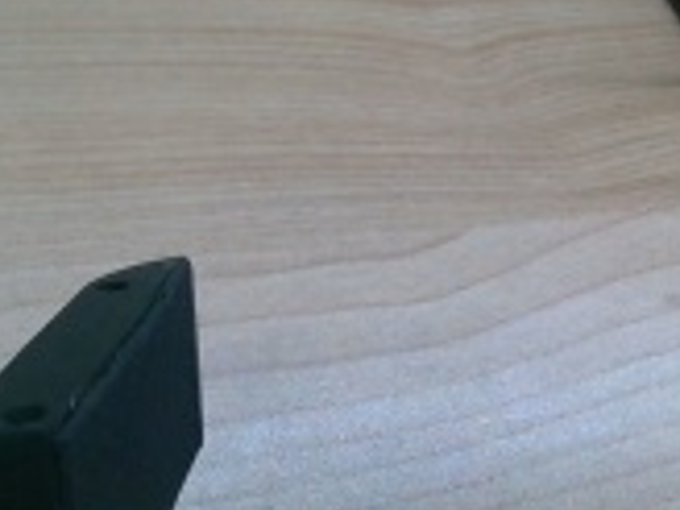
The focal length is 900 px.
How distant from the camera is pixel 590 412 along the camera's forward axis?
147 millimetres

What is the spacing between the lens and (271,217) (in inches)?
6.33

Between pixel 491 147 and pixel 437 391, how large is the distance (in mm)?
57

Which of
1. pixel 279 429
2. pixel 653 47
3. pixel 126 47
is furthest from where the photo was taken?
pixel 653 47

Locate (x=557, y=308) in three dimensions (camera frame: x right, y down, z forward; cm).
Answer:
(3.9, 1.0, 15.8)

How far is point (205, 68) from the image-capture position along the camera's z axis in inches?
7.09

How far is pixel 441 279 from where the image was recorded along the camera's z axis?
158 millimetres

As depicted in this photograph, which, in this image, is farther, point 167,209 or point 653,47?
point 653,47

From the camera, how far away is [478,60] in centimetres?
19.4

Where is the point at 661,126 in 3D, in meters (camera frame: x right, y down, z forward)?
(0.069, -0.028, 0.190)

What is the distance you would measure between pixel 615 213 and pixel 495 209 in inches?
0.98

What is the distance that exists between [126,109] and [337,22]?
2.00 inches

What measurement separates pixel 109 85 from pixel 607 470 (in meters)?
0.114

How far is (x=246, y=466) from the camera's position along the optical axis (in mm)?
133

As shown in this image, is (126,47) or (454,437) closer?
(454,437)

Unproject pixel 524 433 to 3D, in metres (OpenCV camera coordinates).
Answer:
(0.030, 0.029, 0.143)

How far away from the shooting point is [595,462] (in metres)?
0.142

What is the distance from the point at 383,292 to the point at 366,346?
11 millimetres

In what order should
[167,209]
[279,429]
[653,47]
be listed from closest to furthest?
[279,429]
[167,209]
[653,47]

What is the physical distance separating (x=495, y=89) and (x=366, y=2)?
3.5 cm

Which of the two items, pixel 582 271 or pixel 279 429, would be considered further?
pixel 582 271

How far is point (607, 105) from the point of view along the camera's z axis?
0.192 meters

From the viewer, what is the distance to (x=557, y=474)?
139mm
